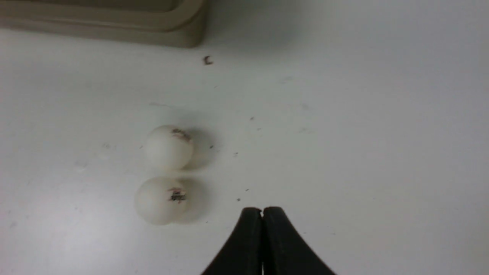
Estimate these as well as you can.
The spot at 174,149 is thirty-five millimetres above the table.
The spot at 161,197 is thirty-eight millimetres above the table.
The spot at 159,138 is thirty-eight millimetres above the table.
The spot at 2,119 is zero millimetres above the table.
